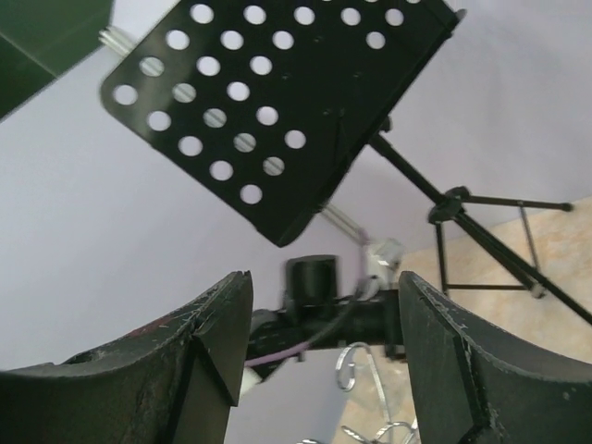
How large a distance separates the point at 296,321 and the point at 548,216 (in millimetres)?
592

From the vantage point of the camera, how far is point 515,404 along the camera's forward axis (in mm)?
52

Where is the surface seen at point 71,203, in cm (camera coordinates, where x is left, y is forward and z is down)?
(44.3, 83.5, -3.7)

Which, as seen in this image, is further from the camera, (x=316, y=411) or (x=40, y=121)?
(x=316, y=411)

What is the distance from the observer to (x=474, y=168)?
2.594ft

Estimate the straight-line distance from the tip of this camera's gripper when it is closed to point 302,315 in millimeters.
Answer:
351

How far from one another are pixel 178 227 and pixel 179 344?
2.851 feet

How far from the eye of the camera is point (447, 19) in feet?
1.656

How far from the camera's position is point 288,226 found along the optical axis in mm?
479

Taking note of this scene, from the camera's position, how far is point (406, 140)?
82.5cm

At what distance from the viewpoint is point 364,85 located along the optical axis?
0.498 m

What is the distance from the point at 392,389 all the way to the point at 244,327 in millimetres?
772

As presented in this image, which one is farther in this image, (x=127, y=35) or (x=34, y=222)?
(x=127, y=35)

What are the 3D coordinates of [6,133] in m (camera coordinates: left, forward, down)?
(0.555, 0.817, -0.170)

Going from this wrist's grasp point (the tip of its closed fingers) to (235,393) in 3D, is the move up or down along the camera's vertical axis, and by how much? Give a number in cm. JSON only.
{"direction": "down", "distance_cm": 3.0}

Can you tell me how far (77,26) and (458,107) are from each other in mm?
1474

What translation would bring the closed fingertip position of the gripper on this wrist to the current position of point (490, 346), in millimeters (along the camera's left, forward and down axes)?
(-29, -72, 4)

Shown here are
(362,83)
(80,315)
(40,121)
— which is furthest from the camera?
(40,121)

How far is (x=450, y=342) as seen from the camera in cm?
8.2

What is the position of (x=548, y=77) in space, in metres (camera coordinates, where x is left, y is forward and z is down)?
(-0.397, 0.590, -0.228)

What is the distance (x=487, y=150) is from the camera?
0.744 m

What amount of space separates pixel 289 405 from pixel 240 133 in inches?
27.35

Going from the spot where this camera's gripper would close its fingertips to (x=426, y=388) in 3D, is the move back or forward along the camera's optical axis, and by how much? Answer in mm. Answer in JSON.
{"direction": "back", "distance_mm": 48}

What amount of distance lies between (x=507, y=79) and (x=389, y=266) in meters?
0.382

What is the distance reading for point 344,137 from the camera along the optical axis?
491 millimetres

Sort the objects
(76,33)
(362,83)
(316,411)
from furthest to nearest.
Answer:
(76,33)
(316,411)
(362,83)

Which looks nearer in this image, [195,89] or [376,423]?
[195,89]
